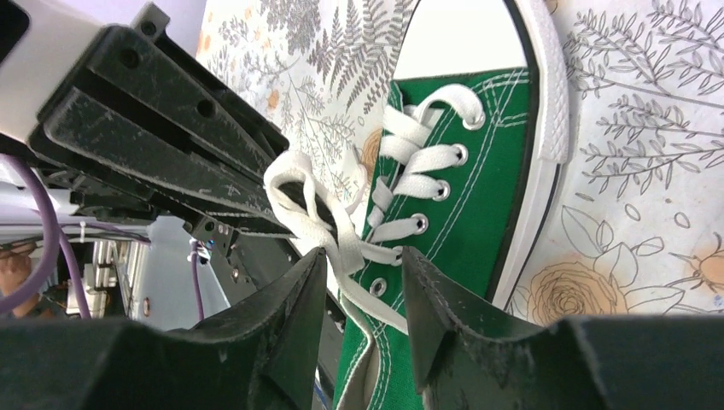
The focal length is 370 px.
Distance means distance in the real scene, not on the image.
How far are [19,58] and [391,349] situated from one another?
0.627 feet

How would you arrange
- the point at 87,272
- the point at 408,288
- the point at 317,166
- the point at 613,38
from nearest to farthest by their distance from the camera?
the point at 408,288 → the point at 613,38 → the point at 317,166 → the point at 87,272

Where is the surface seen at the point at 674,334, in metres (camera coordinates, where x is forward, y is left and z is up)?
(0.033, -0.028, -0.011)

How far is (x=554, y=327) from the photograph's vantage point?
3.6cm

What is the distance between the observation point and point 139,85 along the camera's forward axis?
148 millimetres

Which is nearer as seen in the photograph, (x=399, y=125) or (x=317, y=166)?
(x=399, y=125)

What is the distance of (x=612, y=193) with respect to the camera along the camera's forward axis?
0.501 ft

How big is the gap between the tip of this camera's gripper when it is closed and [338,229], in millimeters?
16

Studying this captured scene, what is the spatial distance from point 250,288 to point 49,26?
0.292m

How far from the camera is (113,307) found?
120.8 centimetres

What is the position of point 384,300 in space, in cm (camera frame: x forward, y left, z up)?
(17.4, -0.9, -4.3)

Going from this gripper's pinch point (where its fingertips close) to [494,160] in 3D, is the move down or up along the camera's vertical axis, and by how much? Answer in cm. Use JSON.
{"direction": "up", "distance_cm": 3.9}

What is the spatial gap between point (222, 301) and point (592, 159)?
42.0 centimetres

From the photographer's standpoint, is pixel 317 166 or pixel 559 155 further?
pixel 317 166

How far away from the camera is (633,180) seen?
0.147 m

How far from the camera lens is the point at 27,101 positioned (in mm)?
139

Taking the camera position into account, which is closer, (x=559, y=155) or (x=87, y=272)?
(x=559, y=155)

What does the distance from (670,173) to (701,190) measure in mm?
11

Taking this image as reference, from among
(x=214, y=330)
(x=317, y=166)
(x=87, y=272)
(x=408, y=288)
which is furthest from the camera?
(x=87, y=272)

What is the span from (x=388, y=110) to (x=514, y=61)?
0.196ft

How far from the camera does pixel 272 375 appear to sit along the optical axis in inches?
2.66

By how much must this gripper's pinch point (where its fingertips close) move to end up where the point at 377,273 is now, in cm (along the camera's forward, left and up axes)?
(2.4, -0.7, -1.2)

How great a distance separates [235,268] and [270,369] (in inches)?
14.73

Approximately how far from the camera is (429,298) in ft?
0.301

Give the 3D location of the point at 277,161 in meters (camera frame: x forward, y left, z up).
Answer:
(0.152, 0.036, 0.019)

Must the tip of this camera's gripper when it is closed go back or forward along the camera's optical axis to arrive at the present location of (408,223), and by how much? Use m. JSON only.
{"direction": "forward", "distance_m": 0.019}

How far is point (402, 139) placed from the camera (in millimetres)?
173
